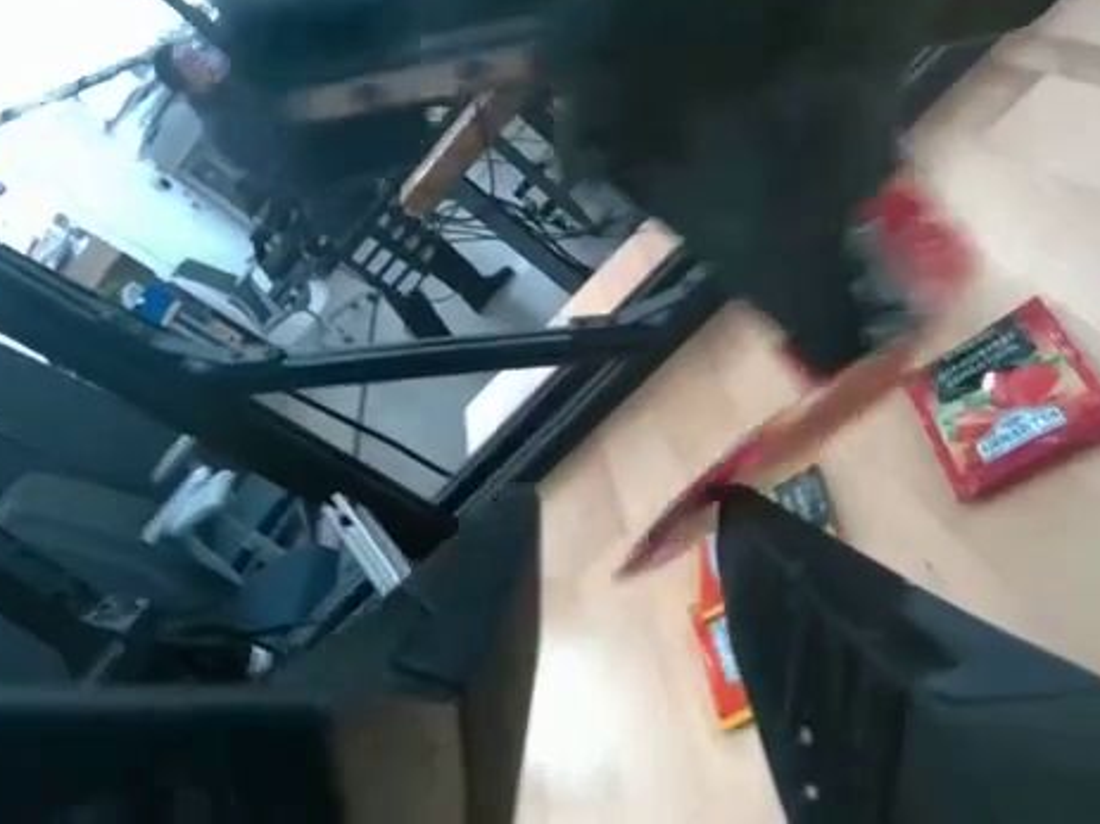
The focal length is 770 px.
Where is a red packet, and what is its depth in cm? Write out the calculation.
Pixel: (723, 692)
Edge pixels: (709, 621), (737, 727)
Size in pixels = √((737 - 709)² + (727 - 621)²) = 110 px
True size ≈ 4.8 cm
Distance = focal length × true size / size in pixels = 770 × 4.8 / 110 = 33.6 cm
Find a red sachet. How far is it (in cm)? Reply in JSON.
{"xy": [1013, 400], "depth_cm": 30.6}
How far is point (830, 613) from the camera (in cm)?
7.2
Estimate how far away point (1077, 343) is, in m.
0.304
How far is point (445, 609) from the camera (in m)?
0.069
